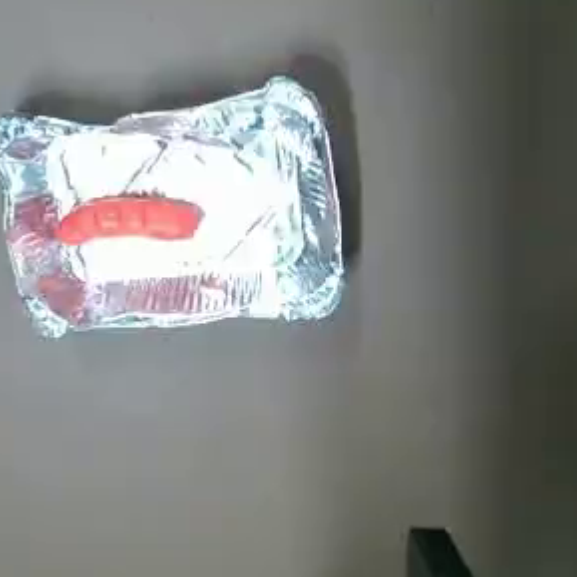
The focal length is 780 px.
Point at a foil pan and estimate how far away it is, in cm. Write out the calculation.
Location: (192, 216)
Edges: (6, 236), (335, 193)
Size in pixels = sqrt((335 - 6)^2 + (236 - 193)^2) = 332 px
Actual size ≈ 22.5 cm
Distance = focal length * actual size / size in pixels = 780 * 22.5 / 332 = 52.9 cm
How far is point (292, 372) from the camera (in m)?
0.58
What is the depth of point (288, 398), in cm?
59.2
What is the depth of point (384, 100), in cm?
51.5
